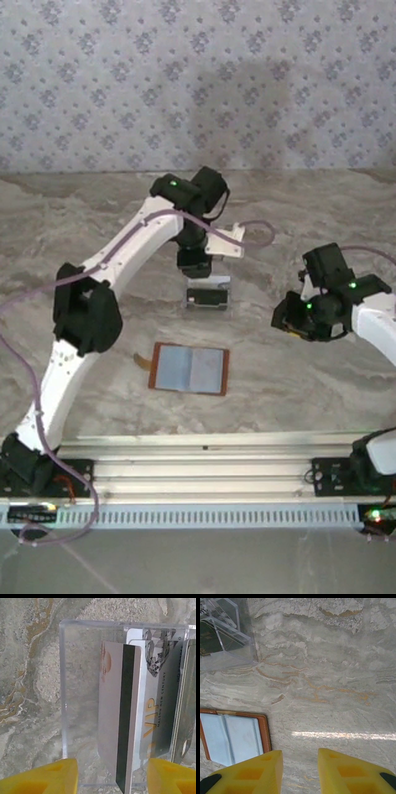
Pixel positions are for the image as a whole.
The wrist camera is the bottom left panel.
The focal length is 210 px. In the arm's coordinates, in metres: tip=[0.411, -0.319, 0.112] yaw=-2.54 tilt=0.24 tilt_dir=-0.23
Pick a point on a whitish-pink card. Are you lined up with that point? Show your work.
Whitish-pink card: at (109, 719)
Where the gripper would land: (120, 738)
Offset right in the image ≈ -0.010 m
Offset up in the image ≈ 0.003 m
Image right, in the arm's axes = (cos(yaw), sin(yaw)) = (cos(-2.54), sin(-2.54)) = (-0.824, -0.566)
Image up, in the arm's axes = (-sin(yaw), cos(yaw)) = (0.566, -0.824)
Move = offset right × image right + offset up × image up = -0.010 × (-0.824, -0.566) + 0.003 × (0.566, -0.824) = (0.010, 0.003) m
Goal = tip + move = (0.411, -0.319) + (0.010, 0.003) = (0.421, -0.316) m
Length of the move = √(0.010² + 0.003²) = 0.010 m
Lined up (within 0.02 m)? 0.010 < 0.02, so yes
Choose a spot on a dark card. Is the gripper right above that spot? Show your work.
Dark card: at (191, 698)
Where the gripper would land: (120, 738)
Offset right in the image ≈ 0.043 m
Offset up in the image ≈ 0.020 m
Image right, in the arm's axes = (cos(yaw), sin(yaw)) = (cos(-2.54), sin(-2.54)) = (-0.824, -0.566)
Image up, in the arm's axes = (-sin(yaw), cos(yaw)) = (0.566, -0.824)
Move = offset right × image right + offset up × image up = 0.043 × (-0.824, -0.566) + 0.020 × (0.566, -0.824) = (-0.024, -0.041) m
Goal = tip + move = (0.411, -0.319) + (-0.024, -0.041) = (0.387, -0.360) m
Length of the move = √((-0.024)² + (-0.041)²) = 0.048 m
Lined up (within 0.02 m)? 0.048 ≥ 0.02, so no
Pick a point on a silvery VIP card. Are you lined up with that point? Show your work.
Silvery VIP card: at (154, 724)
Where the gripper would land: (120, 738)
Offset right in the image ≈ 0.021 m
Offset up in the image ≈ 0.000 m
Image right, in the arm's axes = (cos(yaw), sin(yaw)) = (cos(-2.54), sin(-2.54)) = (-0.824, -0.566)
Image up, in the arm's axes = (-sin(yaw), cos(yaw)) = (0.566, -0.824)
Move = offset right × image right + offset up × image up = 0.021 × (-0.824, -0.566) + 0.000 × (0.566, -0.824) = (-0.017, -0.012) m
Goal = tip + move = (0.411, -0.319) + (-0.017, -0.012) = (0.394, -0.331) m
Length of the move = √((-0.017)² + (-0.012)²) = 0.021 m
Lined up (within 0.02 m)? 0.021 ≥ 0.02, so no
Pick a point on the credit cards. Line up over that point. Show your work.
Credit cards: at (148, 739)
Where the gripper would land: (120, 738)
Offset right in the image ≈ 0.017 m
Offset up in the image ≈ -0.009 m
Image right, in the arm's axes = (cos(yaw), sin(yaw)) = (cos(-2.54), sin(-2.54)) = (-0.824, -0.566)
Image up, in the arm's axes = (-sin(yaw), cos(yaw)) = (0.566, -0.824)
Move = offset right × image right + offset up × image up = 0.017 × (-0.824, -0.566) + (-0.009) × (0.566, -0.824) = (-0.019, -0.002) m
Goal = tip + move = (0.411, -0.319) + (-0.019, -0.002) = (0.392, -0.321) m
Length of the move = √((-0.019)² + (-0.002)²) = 0.019 m
Lined up before the move (within 0.02 m)? 0.019 < 0.02, so yes
